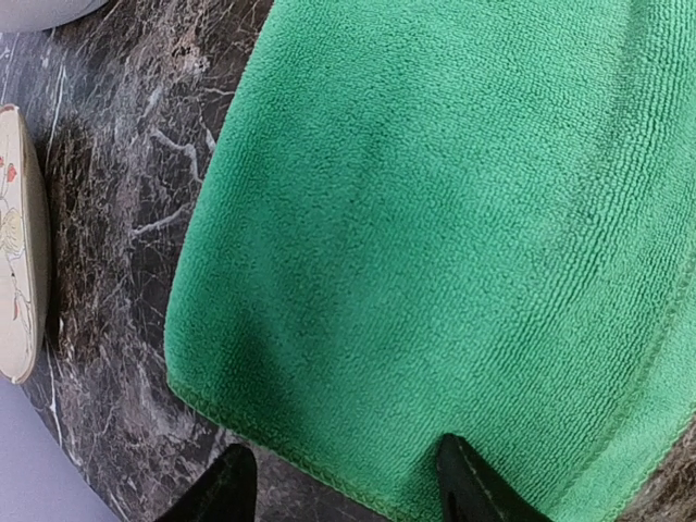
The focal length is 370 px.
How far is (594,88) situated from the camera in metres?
0.07

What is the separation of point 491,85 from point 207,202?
0.287ft

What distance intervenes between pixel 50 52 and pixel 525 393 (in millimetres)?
334

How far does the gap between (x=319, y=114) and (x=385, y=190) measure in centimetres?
2.9

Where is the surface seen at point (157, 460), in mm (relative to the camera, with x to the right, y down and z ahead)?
(-91, 100, 154)

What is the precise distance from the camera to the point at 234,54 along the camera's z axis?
0.12 metres

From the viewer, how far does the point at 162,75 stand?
5.18 inches

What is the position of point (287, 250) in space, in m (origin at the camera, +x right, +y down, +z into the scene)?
(-0.014, -0.003, 0.104)

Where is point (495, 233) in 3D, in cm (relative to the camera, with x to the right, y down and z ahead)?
(3.7, -0.7, 8.2)

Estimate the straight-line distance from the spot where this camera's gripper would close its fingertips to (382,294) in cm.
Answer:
4.7

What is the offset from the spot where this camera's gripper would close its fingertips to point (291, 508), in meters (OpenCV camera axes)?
(-0.020, 0.041, 0.029)

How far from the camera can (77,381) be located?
7.17 inches

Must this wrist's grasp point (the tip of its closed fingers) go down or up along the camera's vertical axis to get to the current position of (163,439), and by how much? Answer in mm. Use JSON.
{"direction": "down", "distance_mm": 30}

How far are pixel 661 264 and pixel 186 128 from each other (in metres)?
0.16

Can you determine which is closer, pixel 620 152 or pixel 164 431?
pixel 620 152

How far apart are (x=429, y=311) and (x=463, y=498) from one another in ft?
0.15

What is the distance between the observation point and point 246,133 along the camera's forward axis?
0.10m

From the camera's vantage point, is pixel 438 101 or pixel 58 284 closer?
pixel 438 101

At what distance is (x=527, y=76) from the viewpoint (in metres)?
0.07

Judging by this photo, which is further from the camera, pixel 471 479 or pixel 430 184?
pixel 430 184

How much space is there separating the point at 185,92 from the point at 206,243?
64mm

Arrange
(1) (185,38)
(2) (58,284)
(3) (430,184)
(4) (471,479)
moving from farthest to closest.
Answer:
(2) (58,284), (1) (185,38), (3) (430,184), (4) (471,479)

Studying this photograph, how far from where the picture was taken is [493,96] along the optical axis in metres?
0.08

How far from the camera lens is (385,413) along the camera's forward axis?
96 mm

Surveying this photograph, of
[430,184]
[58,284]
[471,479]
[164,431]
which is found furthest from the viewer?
[58,284]

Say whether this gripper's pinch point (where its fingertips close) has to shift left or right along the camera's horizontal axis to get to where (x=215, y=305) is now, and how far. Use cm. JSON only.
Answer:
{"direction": "left", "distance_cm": 4.1}

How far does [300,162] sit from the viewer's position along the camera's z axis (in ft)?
0.33
